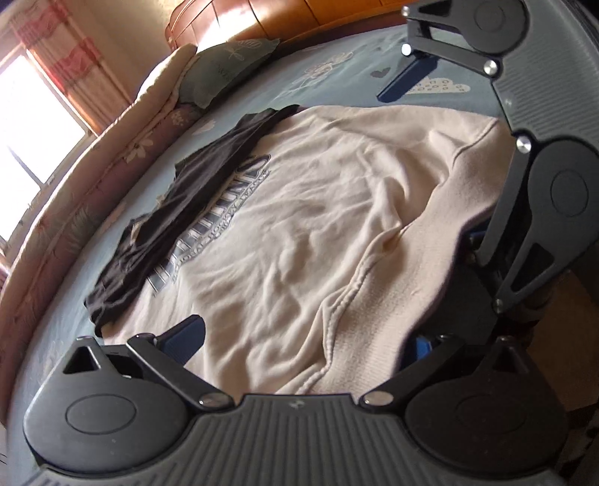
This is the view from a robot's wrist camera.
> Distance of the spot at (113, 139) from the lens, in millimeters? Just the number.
783
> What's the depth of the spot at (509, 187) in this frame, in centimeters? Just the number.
9.3
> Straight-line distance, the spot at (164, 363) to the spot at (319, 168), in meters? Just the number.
0.248
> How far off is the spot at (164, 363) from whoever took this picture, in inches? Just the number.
3.0
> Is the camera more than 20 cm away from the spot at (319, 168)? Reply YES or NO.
YES
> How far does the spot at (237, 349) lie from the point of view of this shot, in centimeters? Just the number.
18.9
